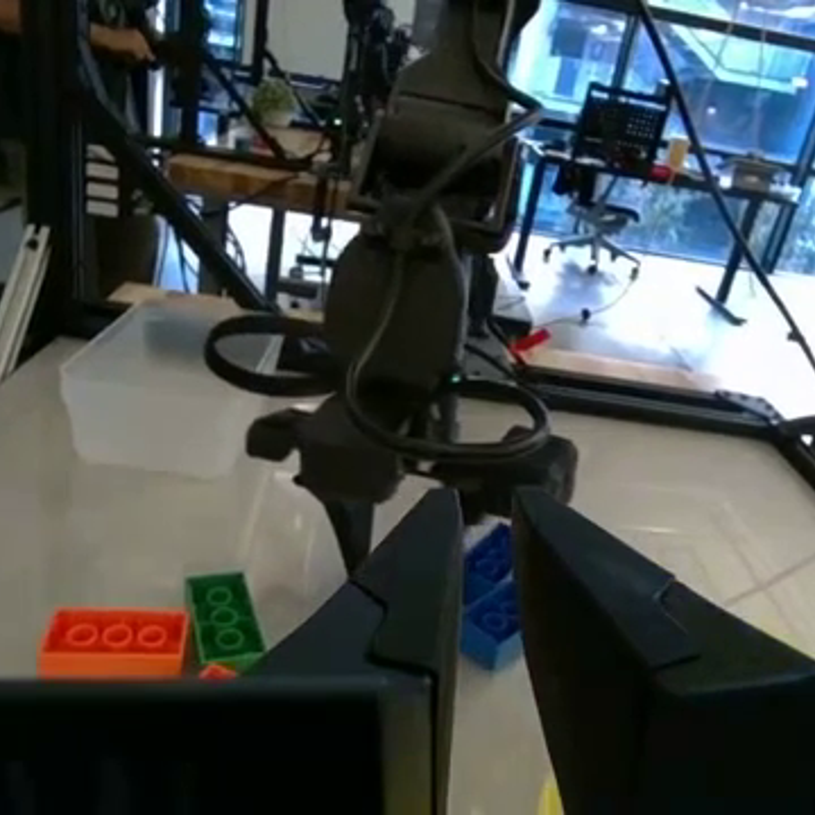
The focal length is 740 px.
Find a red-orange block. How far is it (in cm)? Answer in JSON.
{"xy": [105, 644], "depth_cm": 34.7}
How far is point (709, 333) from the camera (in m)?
3.810
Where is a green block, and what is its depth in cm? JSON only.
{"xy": [220, 603], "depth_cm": 38.2}
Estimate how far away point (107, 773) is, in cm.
3.7
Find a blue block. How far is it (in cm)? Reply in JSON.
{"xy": [492, 641], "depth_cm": 39.9}
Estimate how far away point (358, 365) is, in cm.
30.5
